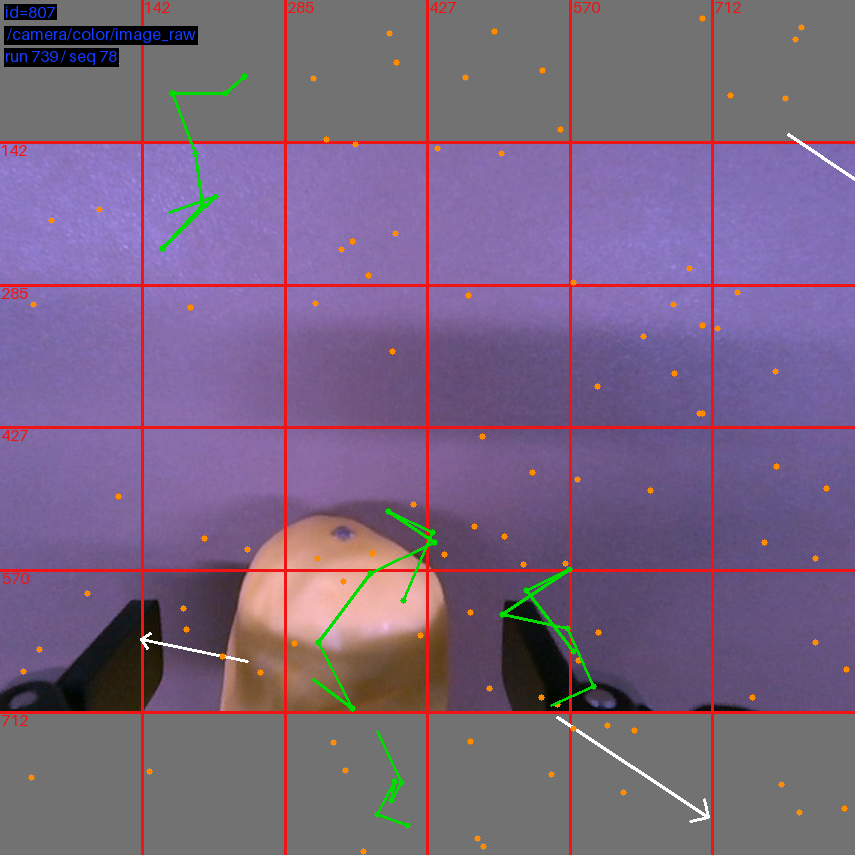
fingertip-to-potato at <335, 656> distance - 3 cm
